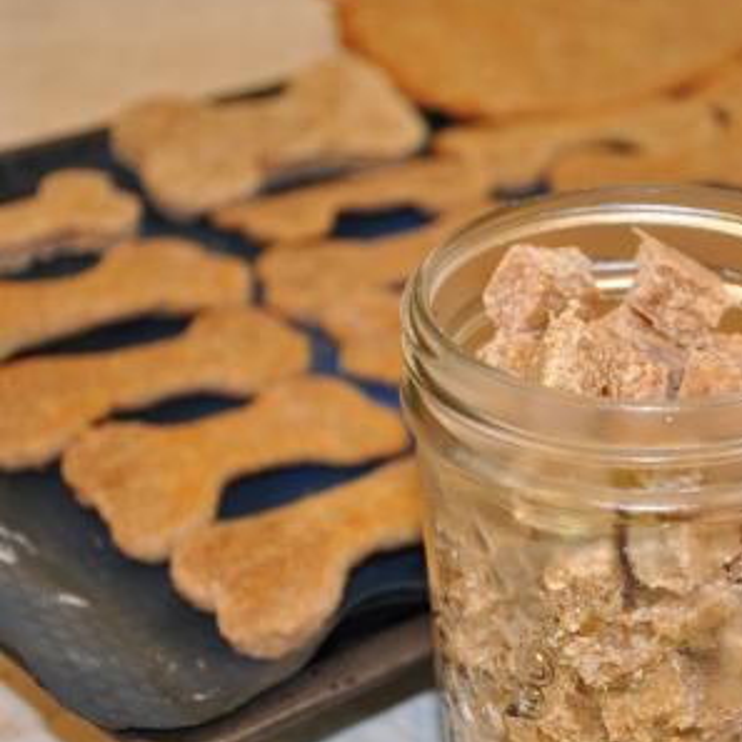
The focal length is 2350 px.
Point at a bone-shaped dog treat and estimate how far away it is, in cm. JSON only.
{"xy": [218, 455], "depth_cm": 42.4}
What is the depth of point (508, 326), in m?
0.35
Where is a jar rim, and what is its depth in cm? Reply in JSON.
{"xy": [643, 211], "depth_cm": 36.8}
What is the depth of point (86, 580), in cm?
39.6
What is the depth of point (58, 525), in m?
0.41
